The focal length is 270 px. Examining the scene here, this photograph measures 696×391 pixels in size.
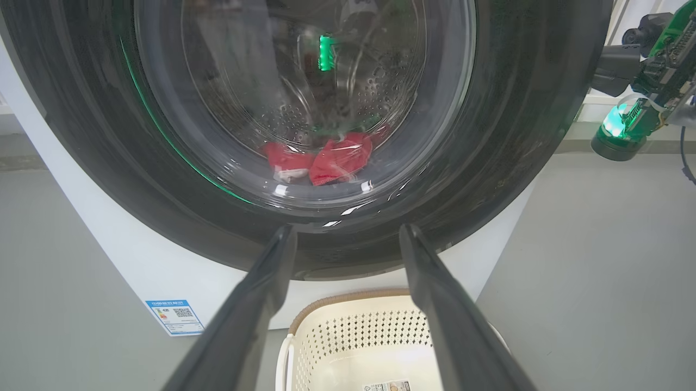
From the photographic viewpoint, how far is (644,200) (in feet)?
2.716

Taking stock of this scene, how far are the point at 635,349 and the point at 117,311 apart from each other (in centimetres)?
98.4

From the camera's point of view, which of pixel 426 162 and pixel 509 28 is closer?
pixel 509 28

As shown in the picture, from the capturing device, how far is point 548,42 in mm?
205

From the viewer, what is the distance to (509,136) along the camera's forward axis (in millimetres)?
250

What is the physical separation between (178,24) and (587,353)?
0.757 metres

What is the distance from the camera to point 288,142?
0.341m

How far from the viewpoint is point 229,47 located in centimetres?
26.5

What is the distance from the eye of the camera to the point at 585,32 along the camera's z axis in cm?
19.5

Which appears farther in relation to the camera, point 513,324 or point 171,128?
point 513,324

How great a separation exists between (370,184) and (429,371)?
33.3 centimetres

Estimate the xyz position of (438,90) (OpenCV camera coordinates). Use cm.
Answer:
(9.5, -10.3, 27.6)

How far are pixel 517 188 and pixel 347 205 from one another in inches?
7.33

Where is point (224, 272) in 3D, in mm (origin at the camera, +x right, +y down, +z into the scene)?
(-172, 118, 370)

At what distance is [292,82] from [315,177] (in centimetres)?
11.7

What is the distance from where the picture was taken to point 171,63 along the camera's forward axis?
24.5 cm

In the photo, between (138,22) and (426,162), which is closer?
(138,22)

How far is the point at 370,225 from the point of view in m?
0.313

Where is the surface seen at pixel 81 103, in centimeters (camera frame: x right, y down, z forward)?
(-22.2, -7.2, 21.0)

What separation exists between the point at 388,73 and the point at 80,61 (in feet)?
0.895

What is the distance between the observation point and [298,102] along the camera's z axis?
1.028 ft

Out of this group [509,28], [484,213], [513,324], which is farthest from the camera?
[513,324]

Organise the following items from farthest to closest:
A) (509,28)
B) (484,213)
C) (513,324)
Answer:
(513,324), (484,213), (509,28)
